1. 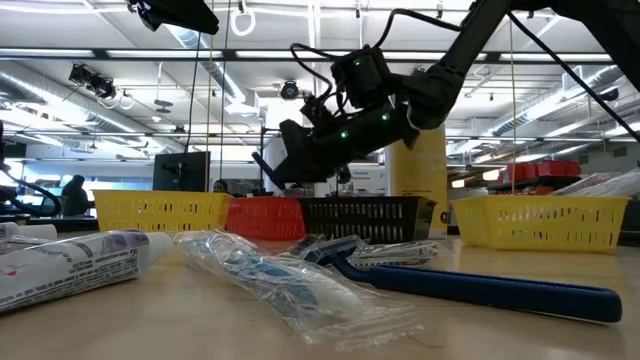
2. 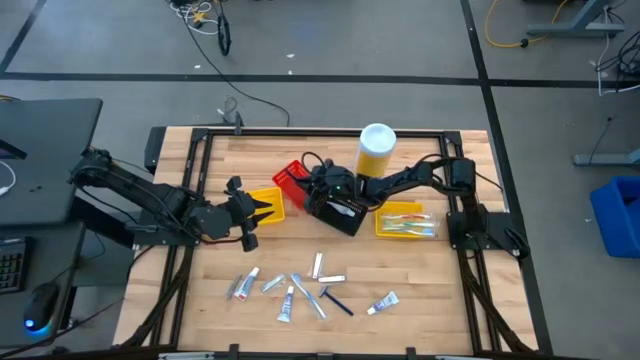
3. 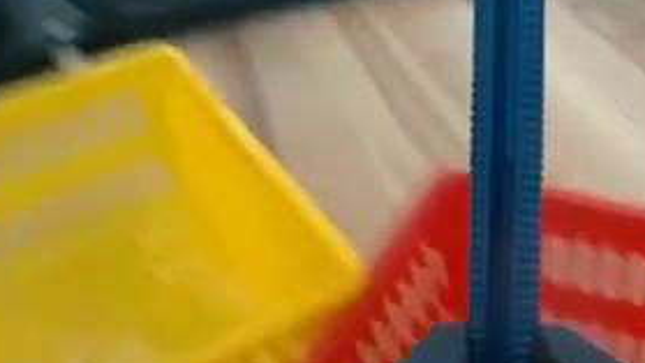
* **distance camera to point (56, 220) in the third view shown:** 28.3 cm
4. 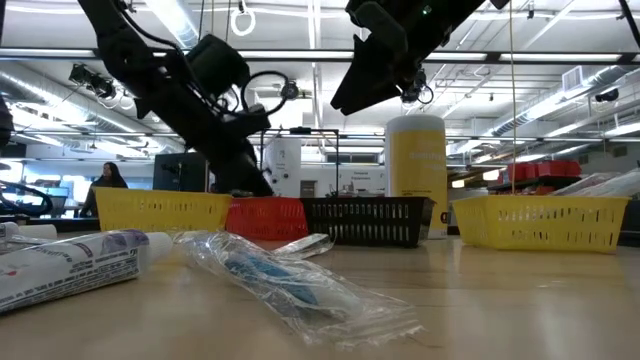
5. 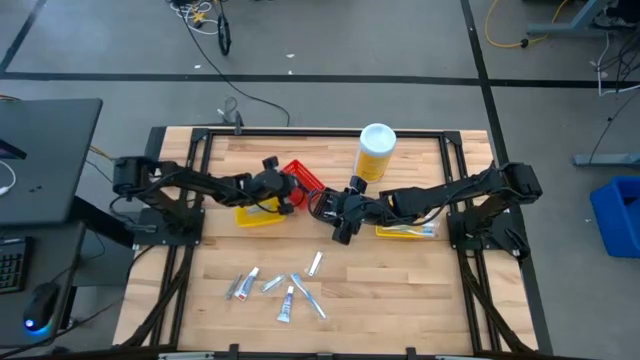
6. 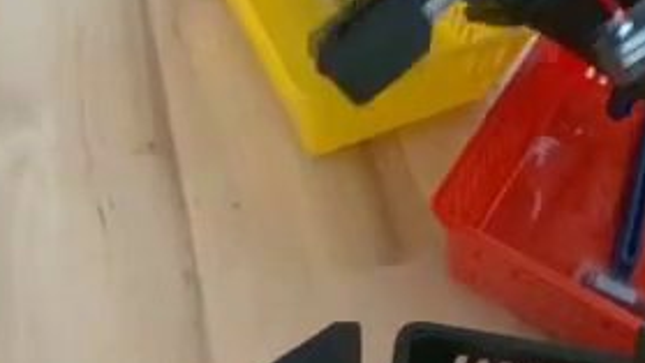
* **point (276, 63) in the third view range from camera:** 37.8 cm
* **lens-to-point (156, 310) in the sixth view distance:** 28.3 cm
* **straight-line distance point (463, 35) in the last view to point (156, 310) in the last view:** 15.7 cm
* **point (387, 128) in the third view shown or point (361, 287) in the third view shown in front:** Point (361, 287) in the third view shown
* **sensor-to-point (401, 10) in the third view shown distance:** 40.2 cm
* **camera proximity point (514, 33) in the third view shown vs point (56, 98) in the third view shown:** Point (514, 33) in the third view shown
